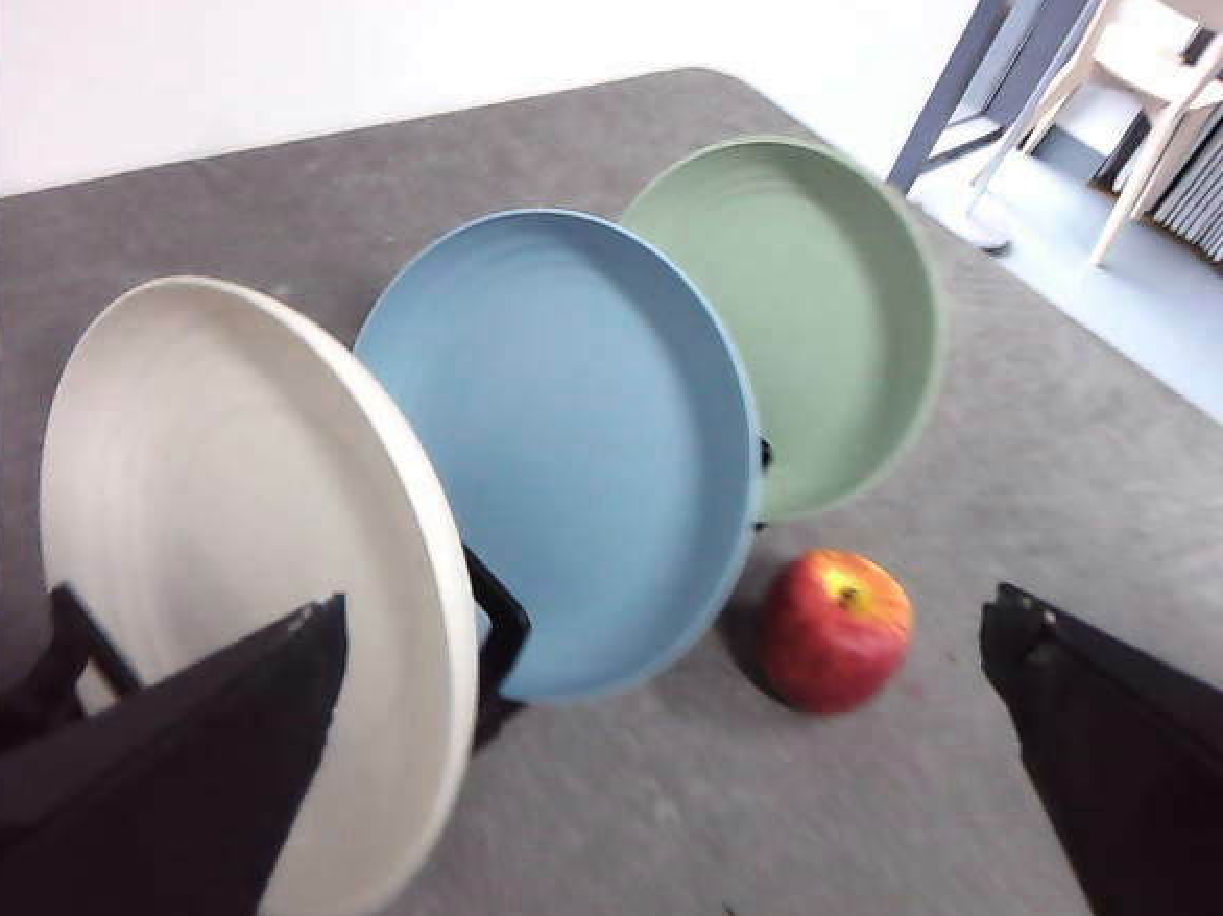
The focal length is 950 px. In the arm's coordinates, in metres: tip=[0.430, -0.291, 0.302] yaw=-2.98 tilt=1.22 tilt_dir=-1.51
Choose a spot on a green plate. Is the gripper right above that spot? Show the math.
Green plate: at (806, 255)
Going straight down, the gripper lands: below the picture
Gap right in the picture ~ 0.111 m
Gap up in the picture ~ 0.351 m
Picture right, in the arm's axes = (cos(yaw), sin(yaw)) = (cos(-2.98), sin(-2.98)) = (-0.987, -0.161)
Picture up, in the arm's axes = (-sin(yaw), cos(yaw)) = (0.161, -0.987)
Move = gap right * picture right + gap up * picture up = 0.111 * (-0.987, -0.161) + 0.351 * (0.161, -0.987) = (-0.053, -0.364) m
Target = tip + move = (0.430, -0.291) + (-0.053, -0.364) = (0.377, -0.655) m
Distance to move = sqrt((-0.053)**2 + (-0.364)**2) = 0.368 m
Lined up (within 0.02 m)? 0.368 >= 0.02, so no
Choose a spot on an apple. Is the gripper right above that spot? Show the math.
Apple: at (837, 616)
Going straight down, the gripper lands: below the picture
Gap right in the picture ~ 0.142 m
Gap up in the picture ~ 0.189 m
Picture right, in the arm's axes = (cos(yaw), sin(yaw)) = (cos(-2.98), sin(-2.98)) = (-0.987, -0.161)
Picture up, in the arm's axes = (-sin(yaw), cos(yaw)) = (0.161, -0.987)
Move = gap right * picture right + gap up * picture up = 0.142 * (-0.987, -0.161) + 0.189 * (0.161, -0.987) = (-0.110, -0.209) m
Target = tip + move = (0.430, -0.291) + (-0.110, -0.209) = (0.320, -0.500) m
Distance to move = sqrt((-0.110)**2 + (-0.209)**2) = 0.236 m
Lined up (within 0.02 m)? 0.236 >= 0.02, so no
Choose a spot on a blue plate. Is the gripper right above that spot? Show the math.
Blue plate: at (568, 384)
Going straight down, the gripper lands: below the picture
Gap right in the picture ~ -0.001 m
Gap up in the picture ~ 0.235 m
Picture right, in the arm's axes = (cos(yaw), sin(yaw)) = (cos(-2.98), sin(-2.98)) = (-0.987, -0.161)
Picture up, in the arm's axes = (-sin(yaw), cos(yaw)) = (0.161, -0.987)
Move = gap right * picture right + gap up * picture up = -0.001 * (-0.987, -0.161) + 0.235 * (0.161, -0.987) = (0.039, -0.232) m
Target = tip + move = (0.430, -0.291) + (0.039, -0.232) = (0.469, -0.523) m
Distance to move = sqrt(0.039**2 + (-0.232)**2) = 0.235 m
Lined up (within 0.02 m)? 0.235 >= 0.02, so no
